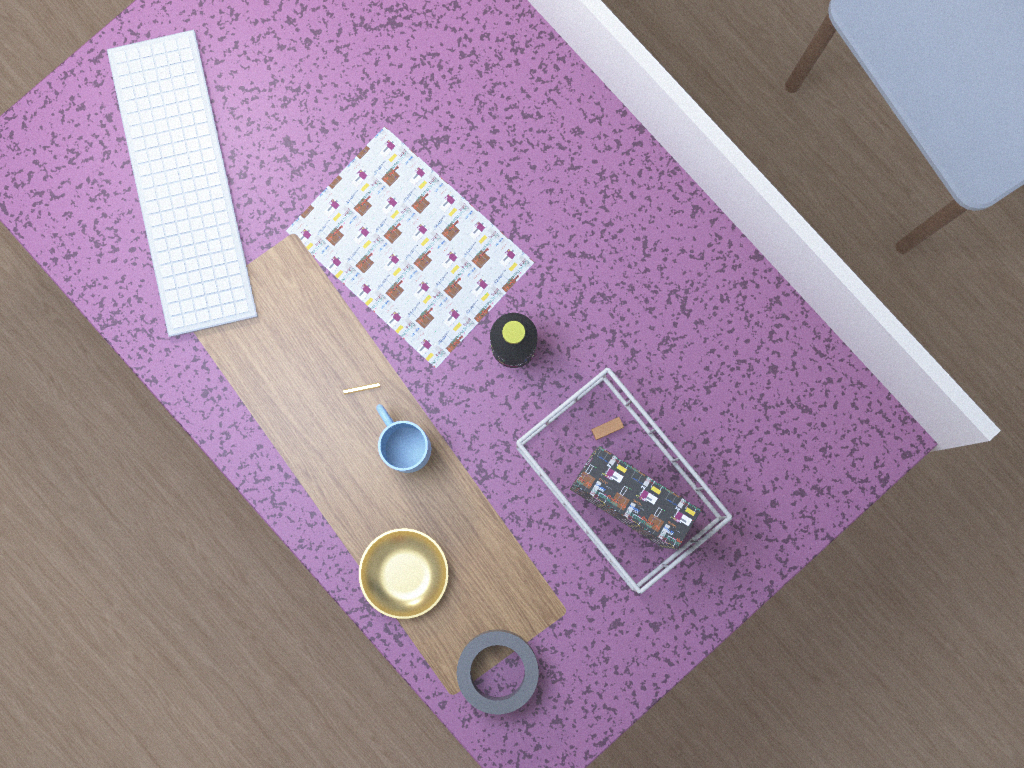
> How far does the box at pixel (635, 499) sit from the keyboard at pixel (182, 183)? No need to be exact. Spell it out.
Eighty-one centimetres
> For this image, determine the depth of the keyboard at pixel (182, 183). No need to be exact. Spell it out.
Two hundred twenty-four centimetres
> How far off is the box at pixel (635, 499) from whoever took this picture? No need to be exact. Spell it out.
Two hundred one centimetres
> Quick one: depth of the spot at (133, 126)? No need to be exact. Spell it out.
Two hundred twenty-six centimetres
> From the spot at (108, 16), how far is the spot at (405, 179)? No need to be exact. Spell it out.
One hundred ten centimetres
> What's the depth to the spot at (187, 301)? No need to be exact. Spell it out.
Two hundred twenty-three centimetres
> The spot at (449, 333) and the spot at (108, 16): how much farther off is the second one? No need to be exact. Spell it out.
Eighty-one centimetres
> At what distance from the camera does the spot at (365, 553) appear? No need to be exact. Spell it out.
Two hundred nineteen centimetres
